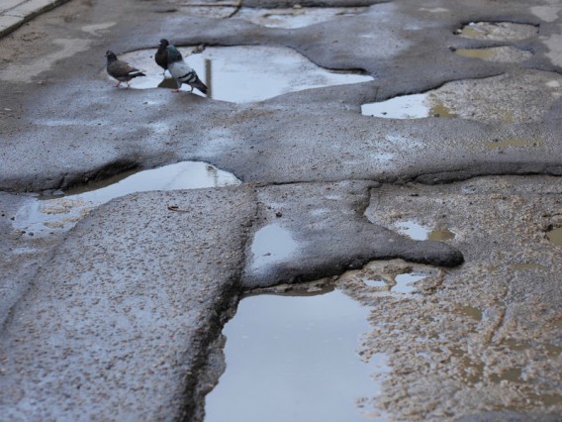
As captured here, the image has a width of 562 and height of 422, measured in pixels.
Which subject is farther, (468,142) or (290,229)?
(468,142)

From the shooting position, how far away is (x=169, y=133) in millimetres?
6676

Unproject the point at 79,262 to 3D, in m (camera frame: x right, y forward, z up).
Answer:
(-1.08, 4.52, -0.27)

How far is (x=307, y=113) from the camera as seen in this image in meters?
7.08

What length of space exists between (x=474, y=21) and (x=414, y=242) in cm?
619

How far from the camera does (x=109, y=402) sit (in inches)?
130

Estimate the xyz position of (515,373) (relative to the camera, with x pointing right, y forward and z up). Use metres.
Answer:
(0.98, 3.54, -0.68)

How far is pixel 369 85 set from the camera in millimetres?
7723

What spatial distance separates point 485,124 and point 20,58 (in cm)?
496

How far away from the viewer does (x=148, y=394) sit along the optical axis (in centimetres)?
335

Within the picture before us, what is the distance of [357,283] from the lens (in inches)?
171

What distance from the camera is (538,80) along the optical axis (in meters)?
7.82

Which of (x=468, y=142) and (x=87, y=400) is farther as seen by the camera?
(x=468, y=142)

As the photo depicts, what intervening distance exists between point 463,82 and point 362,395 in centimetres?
501

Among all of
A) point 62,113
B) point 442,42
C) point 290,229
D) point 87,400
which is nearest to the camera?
point 87,400

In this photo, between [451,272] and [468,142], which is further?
[468,142]

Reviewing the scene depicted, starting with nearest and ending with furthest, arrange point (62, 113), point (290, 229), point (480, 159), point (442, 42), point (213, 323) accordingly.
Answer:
1. point (213, 323)
2. point (290, 229)
3. point (480, 159)
4. point (62, 113)
5. point (442, 42)

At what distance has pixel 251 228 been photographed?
16.2ft

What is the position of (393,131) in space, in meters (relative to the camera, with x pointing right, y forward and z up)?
(0.88, 6.58, 0.62)

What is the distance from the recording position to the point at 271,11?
36.2 ft

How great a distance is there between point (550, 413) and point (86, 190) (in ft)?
11.4

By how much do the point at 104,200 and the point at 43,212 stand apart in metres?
0.40

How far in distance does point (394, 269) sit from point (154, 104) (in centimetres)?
369
